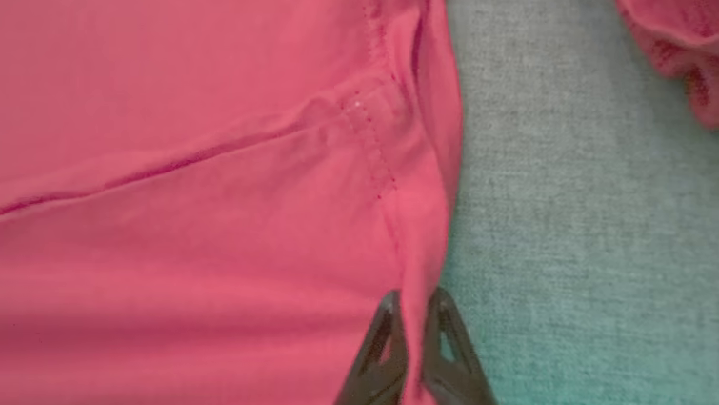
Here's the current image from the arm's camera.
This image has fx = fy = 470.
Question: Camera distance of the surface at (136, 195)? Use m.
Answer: 0.130 m

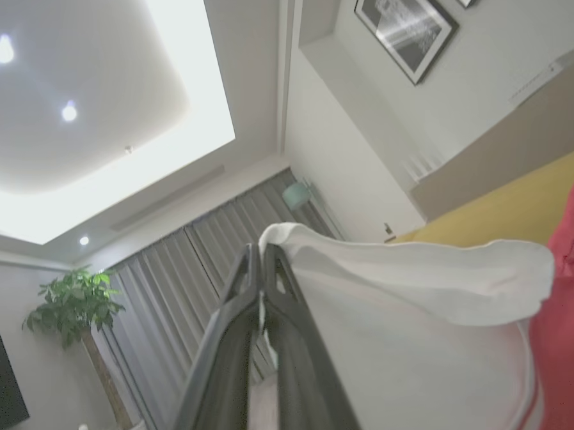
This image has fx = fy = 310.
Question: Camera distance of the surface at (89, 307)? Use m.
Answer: 2.702 m

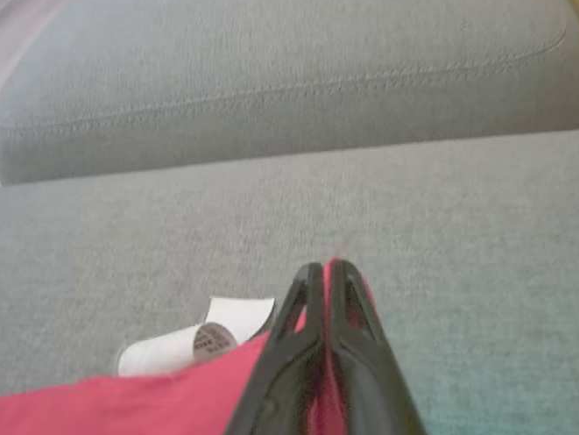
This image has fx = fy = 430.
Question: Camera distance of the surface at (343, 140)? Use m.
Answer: 0.339 m

